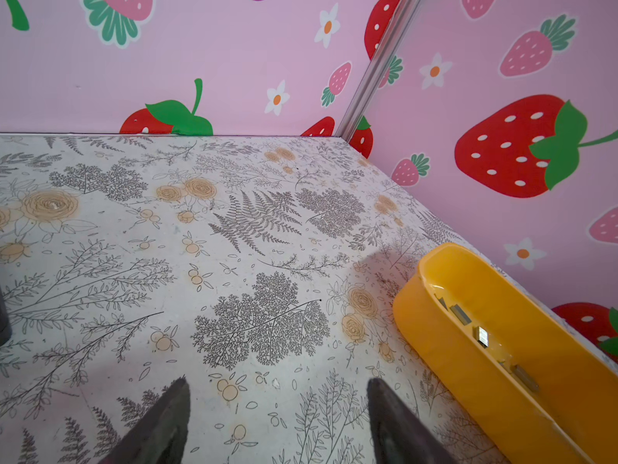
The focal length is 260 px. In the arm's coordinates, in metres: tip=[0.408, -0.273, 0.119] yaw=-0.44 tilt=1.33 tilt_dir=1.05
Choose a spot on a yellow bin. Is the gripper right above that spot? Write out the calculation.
Yellow bin: pixel (583, 419)
Spot straight below the gripper: (223, 463)
Gap right in the picture ≈ 0.389 m
Gap up in the picture ≈ 0.054 m
Picture right, in the arm's axes = (cos(yaw), sin(yaw)) = (cos(-0.44), sin(-0.44)) = (0.905, -0.426)
Picture up, in the arm's axes = (-sin(yaw), cos(yaw)) = (0.426, 0.905)
Move = gap right × picture right + gap up × picture up = 0.389 × (0.905, -0.426) + 0.054 × (0.426, 0.905) = (0.375, -0.117) m
Target = tip + move = (0.408, -0.273) + (0.375, -0.117) = (0.783, -0.390) m
Length of the move = √(0.375² + (-0.117)²) = 0.393 m
Lined up (within 0.02 m)? 0.393 ≥ 0.02, so no
